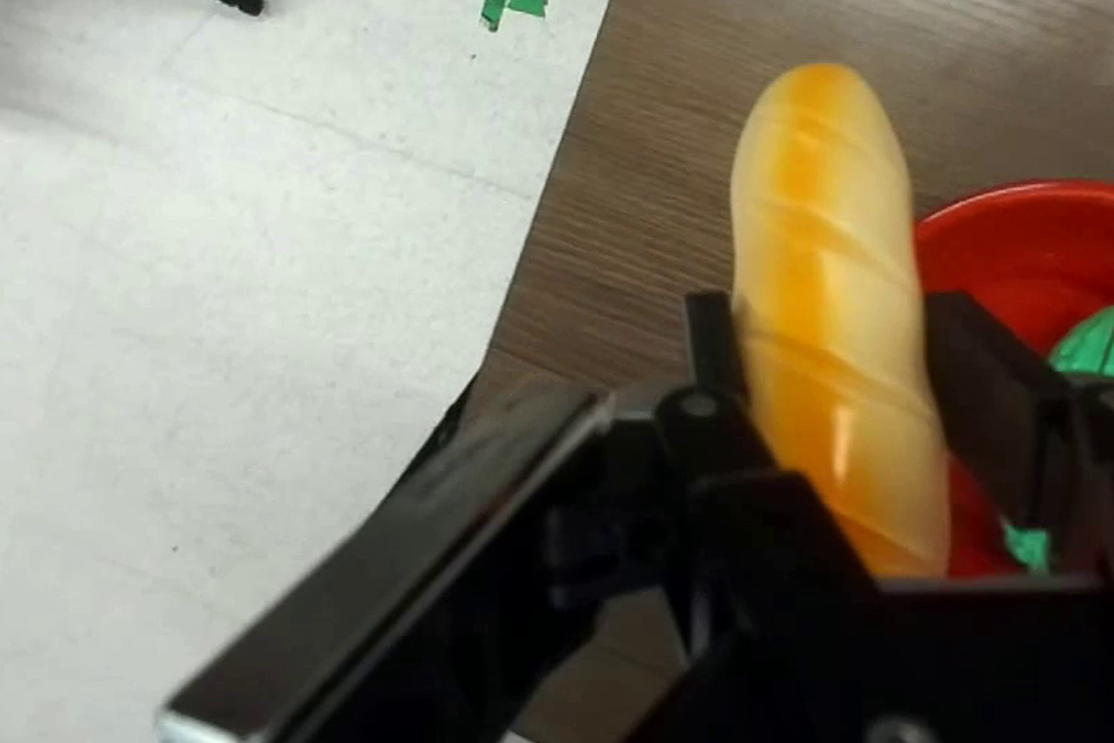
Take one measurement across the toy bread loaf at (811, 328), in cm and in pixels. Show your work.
Real span ~ 2.9 cm
Endpoints: (738, 338), (922, 314)
Span in the image = sqrt((922 - 738)**2 + (338 - 314)**2) = 186 px
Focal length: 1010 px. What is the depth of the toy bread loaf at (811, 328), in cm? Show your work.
Distance = focal length * real span / span in the image = 1010 * 2.9 / 186 = 15.7 cm
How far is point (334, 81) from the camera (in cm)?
119.7
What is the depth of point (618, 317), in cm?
40.2
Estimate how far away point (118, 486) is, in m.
1.28
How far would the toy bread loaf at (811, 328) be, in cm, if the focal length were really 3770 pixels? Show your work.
Distance = focal length * real span / span in the image = 3770 * 2.9 / 186 = 58.8 cm
